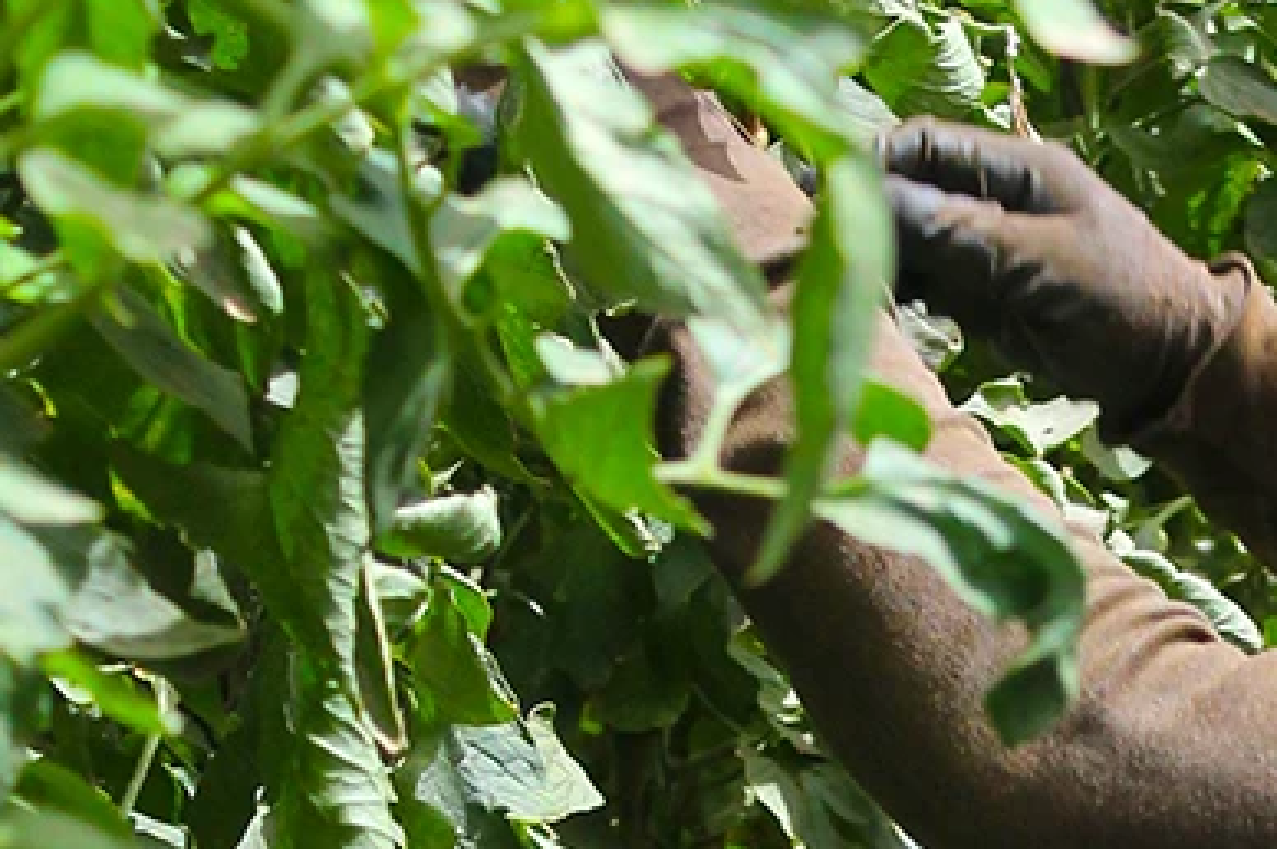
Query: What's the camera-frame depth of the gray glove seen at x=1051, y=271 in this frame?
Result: approximately 7.2 ft
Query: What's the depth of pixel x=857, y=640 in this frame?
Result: approximately 6.5 ft
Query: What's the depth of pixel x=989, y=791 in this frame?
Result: approximately 6.6 ft
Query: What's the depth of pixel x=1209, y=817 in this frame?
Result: approximately 6.7 ft
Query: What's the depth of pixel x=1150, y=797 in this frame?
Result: approximately 6.6 ft
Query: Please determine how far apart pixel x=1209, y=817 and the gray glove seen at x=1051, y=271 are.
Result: approximately 0.8 ft
